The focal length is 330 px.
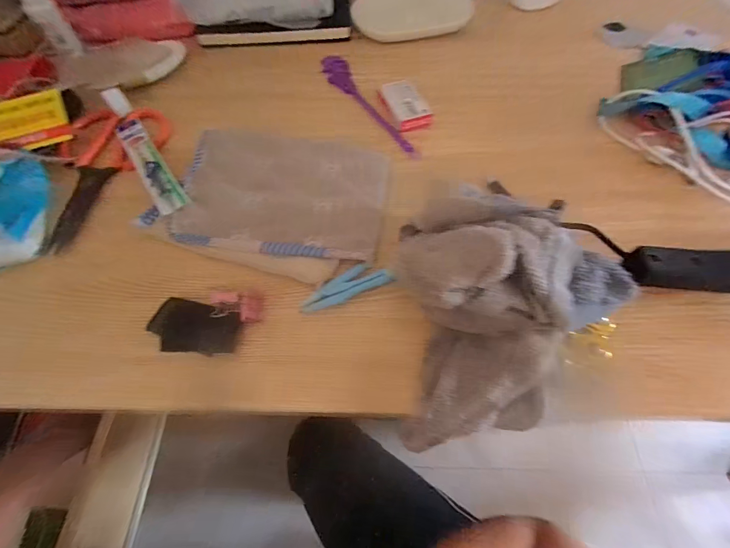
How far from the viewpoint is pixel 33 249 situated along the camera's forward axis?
280 millimetres

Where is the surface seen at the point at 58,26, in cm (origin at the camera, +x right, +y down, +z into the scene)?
(-35.1, -28.3, 37.3)

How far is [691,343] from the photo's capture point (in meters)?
0.240

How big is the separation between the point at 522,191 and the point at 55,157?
46.3 centimetres

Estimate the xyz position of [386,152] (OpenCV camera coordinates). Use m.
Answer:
(0.021, -0.121, 0.326)

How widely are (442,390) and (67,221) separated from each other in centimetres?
35.8

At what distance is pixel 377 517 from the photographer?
0.431m

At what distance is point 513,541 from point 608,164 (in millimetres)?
345

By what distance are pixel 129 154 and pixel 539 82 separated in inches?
18.57

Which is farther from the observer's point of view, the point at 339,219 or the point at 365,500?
the point at 365,500

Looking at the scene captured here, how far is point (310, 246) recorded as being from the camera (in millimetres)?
270

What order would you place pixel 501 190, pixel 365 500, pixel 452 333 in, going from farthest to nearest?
pixel 365 500 > pixel 501 190 > pixel 452 333

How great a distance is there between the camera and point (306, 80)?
49.4 centimetres

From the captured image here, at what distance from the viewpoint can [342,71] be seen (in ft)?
1.317

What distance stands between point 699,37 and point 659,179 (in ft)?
0.966

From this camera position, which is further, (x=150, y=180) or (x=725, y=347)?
(x=150, y=180)

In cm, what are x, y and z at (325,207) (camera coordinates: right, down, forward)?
(-3.5, -5.9, 28.9)

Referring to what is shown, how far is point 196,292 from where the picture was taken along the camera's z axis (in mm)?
265

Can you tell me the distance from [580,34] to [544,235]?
435mm

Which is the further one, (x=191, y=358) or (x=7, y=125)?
(x=7, y=125)

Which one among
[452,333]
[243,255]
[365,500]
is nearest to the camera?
[452,333]

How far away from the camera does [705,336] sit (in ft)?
0.791

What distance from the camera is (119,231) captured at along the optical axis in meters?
0.302
